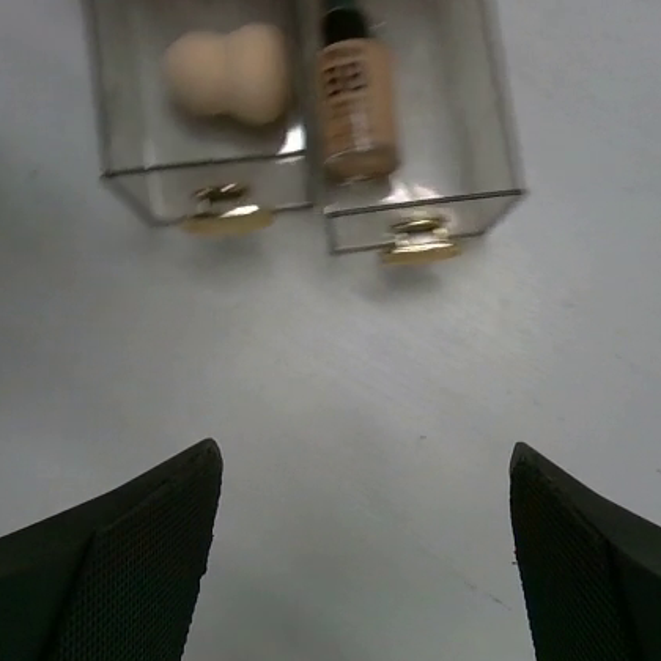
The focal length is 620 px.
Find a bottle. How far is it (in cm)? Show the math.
Location: (354, 109)
Edges: (316, 93), (393, 86)
Apparent size = sqrt((393 - 316)^2 + (93 - 86)^2) = 77 px
Physical size ≈ 3.4 cm
Distance = focal length * physical size / apparent size = 620 * 3.4 / 77 = 27.4 cm
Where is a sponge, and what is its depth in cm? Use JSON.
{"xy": [224, 71], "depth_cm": 26.8}
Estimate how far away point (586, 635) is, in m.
0.09
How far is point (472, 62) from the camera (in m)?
0.31
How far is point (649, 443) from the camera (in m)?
0.31
